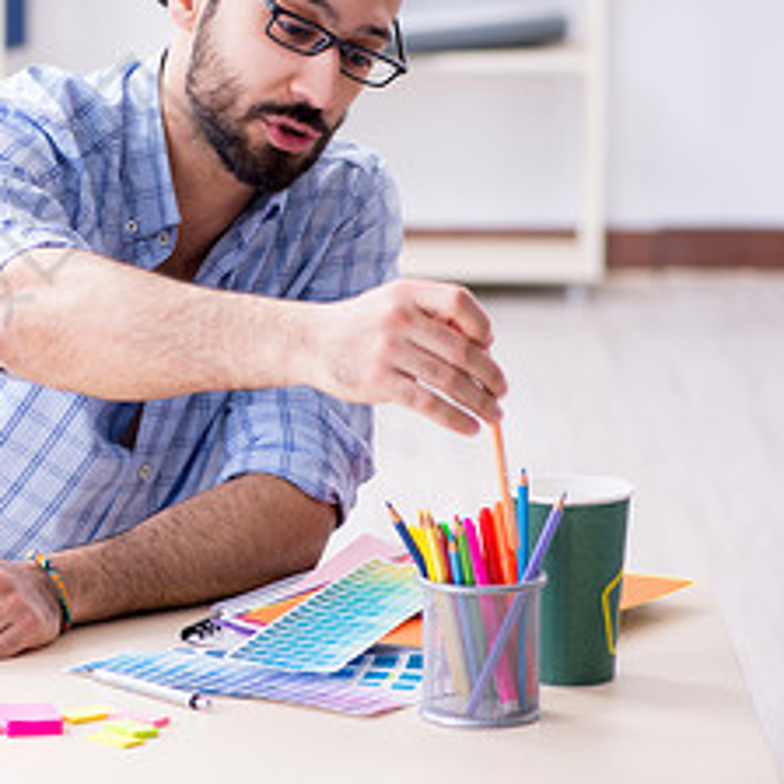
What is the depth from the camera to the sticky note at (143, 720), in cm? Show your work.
Edge pixels: (115, 716), (170, 724)
True size across the line of sight: about 3.2 cm
Apparent size = sqrt((170 - 115)^2 + (724 - 716)^2) = 56 px
Focal length: about 3610 px
Distance = focal length * true size / apparent size = 3610 * 3.2 / 56 = 206.3 cm
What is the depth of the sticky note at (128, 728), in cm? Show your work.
Edge pixels: (104, 724), (158, 731)
True size across the line of sight: about 3.2 cm
Apparent size = sqrt((158 - 104)^2 + (731 - 724)^2) = 54 px
Distance = focal length * true size / apparent size = 3610 * 3.2 / 54 = 213.9 cm
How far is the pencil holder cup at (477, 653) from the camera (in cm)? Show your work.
Edge pixels: (481, 585), (481, 728)
True size across the line of sight: about 8.3 cm
Apparent size = 728 - 585 = 143 px
Distance = focal length * true size / apparent size = 3610 * 8.3 / 143 = 209.5 cm
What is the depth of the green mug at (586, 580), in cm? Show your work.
Edge pixels: (579, 476), (579, 687)
True size across the line of sight: about 12.7 cm
Apparent size = 687 - 476 = 211 px
Distance = focal length * true size / apparent size = 3610 * 12.7 / 211 = 217.3 cm
